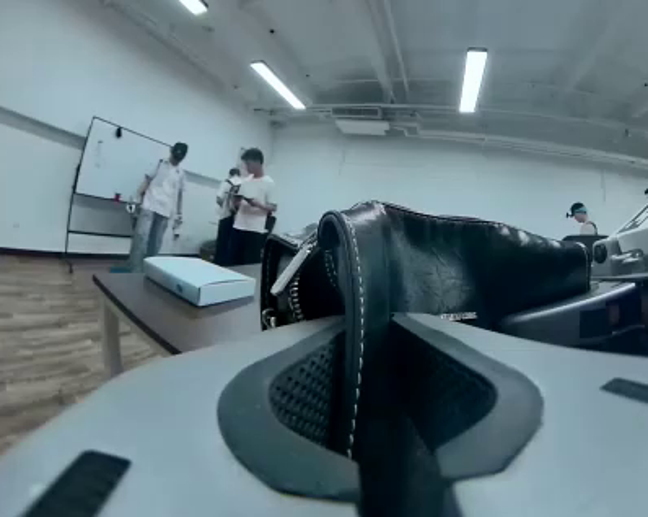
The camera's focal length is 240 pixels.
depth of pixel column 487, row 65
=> 224.5 cm, roughly.
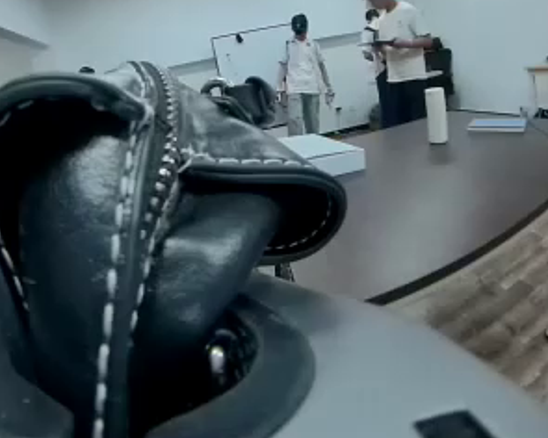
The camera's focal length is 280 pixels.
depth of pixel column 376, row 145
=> 110.7 cm, roughly.
